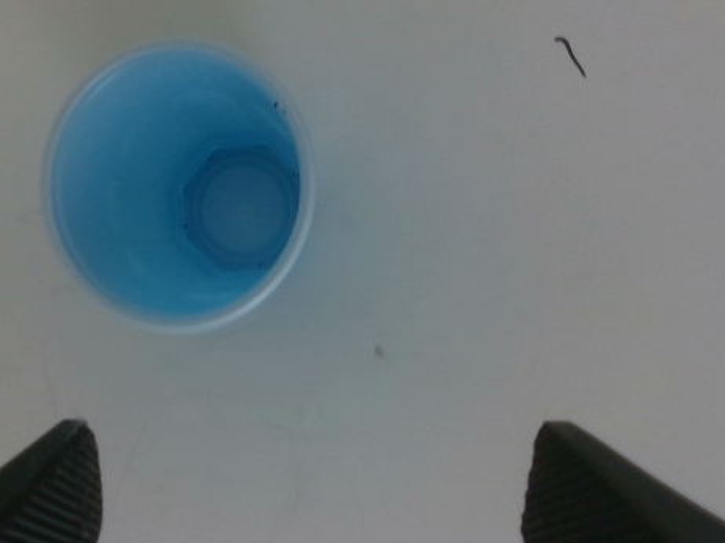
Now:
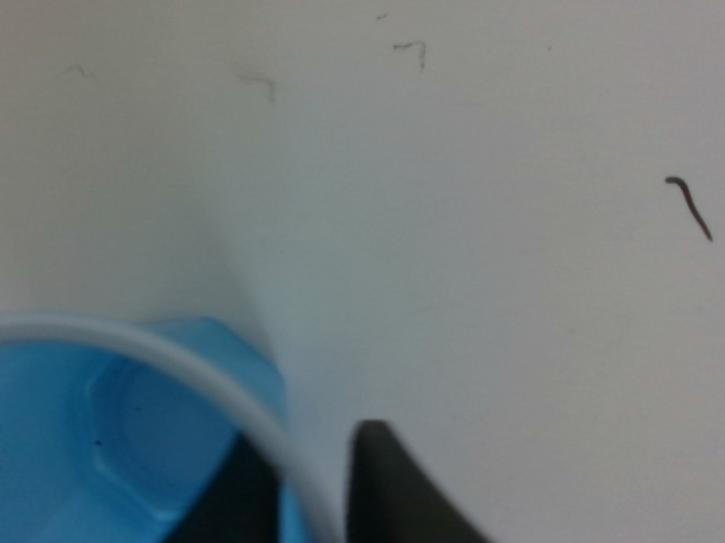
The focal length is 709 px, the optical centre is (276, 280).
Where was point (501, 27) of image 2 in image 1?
out of view
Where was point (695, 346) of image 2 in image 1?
[578, 145]
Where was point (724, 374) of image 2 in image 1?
[597, 163]
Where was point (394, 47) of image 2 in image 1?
out of view
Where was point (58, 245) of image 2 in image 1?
hidden
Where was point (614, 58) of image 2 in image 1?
out of view
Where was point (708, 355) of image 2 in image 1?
[586, 151]
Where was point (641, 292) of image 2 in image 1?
[542, 112]
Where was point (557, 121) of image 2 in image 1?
[486, 6]
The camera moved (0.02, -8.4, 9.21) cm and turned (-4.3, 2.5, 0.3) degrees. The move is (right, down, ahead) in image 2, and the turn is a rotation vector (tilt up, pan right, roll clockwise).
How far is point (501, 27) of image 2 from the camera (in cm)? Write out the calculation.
In image 1: out of view, so can't triangulate
Estimated depth ≈ 16.5 cm
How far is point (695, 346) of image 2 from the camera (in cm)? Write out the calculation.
In image 1: (578, 145)
Lens distortion: small
Without the rotation = (578, 145) rotated by (4.3, -2.5, -0.3) degrees = (546, 90)
Parallax in y = 90 - 346 = -256 px
Pixels from centre = 90 - 280 = -190 px
Depth = (focal length * move down - pixels from centre * move ahead) / parallax = (709 * (-8.4) - (-190) * 9.21) / (-256) = (-5955.6 - (-1749.9)) / (-256) = -4205.7 / (-256) = 16.4 cm
